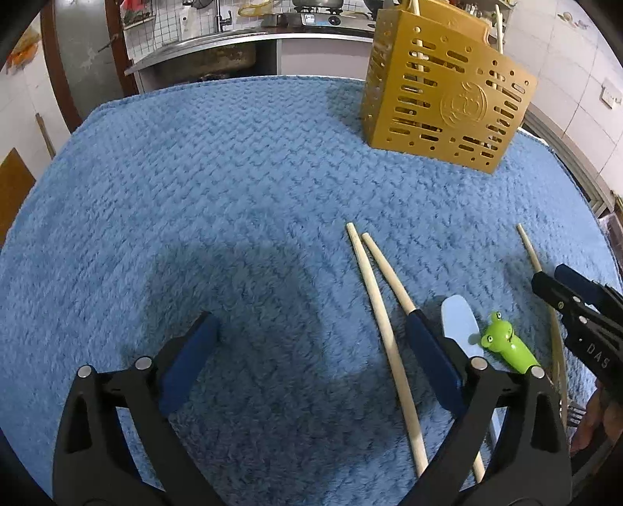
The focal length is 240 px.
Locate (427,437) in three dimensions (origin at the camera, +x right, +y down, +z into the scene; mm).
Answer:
(59, 96, 83)

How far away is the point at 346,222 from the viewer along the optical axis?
0.152 m

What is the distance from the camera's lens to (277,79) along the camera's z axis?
11.63 inches

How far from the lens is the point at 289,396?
96 mm

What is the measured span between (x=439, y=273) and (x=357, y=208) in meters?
0.069

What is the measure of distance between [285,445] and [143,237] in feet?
0.500

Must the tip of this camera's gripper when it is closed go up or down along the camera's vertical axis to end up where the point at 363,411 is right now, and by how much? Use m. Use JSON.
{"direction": "down", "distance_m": 0.042}

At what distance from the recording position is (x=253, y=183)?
0.166m

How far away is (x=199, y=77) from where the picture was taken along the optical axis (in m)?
0.747

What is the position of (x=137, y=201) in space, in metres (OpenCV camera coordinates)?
(-0.138, -0.037, 0.153)

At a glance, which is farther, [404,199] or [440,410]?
[404,199]

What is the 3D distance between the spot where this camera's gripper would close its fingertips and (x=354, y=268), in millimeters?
34

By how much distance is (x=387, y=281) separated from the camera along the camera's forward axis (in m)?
0.131

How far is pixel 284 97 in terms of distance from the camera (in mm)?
254

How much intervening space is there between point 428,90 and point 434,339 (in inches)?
7.13

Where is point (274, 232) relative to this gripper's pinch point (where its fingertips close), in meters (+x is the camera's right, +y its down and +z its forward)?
(-0.022, -0.044, 0.014)

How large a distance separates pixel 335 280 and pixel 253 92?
0.917ft

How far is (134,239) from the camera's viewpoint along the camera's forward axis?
13.5 centimetres

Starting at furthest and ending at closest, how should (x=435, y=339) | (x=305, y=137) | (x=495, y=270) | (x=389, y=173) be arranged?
(x=305, y=137) > (x=389, y=173) > (x=495, y=270) > (x=435, y=339)

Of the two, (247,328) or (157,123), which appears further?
(157,123)

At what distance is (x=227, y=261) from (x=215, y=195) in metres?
0.056

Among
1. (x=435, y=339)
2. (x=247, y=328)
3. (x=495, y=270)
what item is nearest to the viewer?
(x=435, y=339)

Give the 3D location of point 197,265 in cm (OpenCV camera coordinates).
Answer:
(-6.6, 1.0, 12.9)

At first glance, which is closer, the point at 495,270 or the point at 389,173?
the point at 495,270

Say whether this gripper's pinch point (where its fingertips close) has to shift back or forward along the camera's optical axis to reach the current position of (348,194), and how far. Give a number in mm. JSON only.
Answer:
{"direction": "forward", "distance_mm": 35}

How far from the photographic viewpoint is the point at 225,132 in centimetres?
20.5
